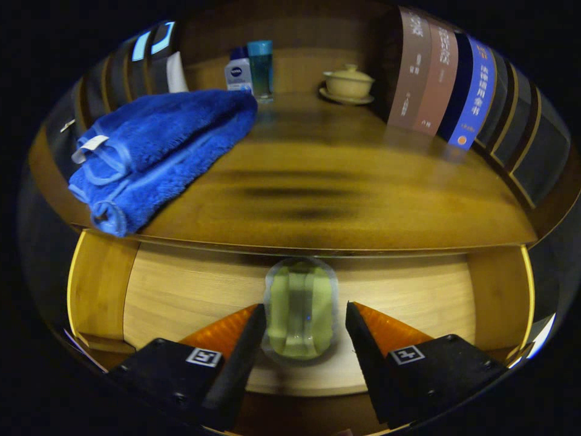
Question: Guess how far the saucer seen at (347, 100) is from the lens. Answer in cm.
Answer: 23.1 cm

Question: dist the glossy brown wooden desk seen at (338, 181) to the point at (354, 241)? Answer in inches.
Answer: 2.2 in

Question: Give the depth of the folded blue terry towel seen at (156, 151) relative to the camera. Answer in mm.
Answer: 108 mm

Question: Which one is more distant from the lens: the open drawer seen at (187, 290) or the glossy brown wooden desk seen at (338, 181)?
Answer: the open drawer

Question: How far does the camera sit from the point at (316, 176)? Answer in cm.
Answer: 14.2 cm

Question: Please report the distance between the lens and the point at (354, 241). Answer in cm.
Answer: 10.7 cm

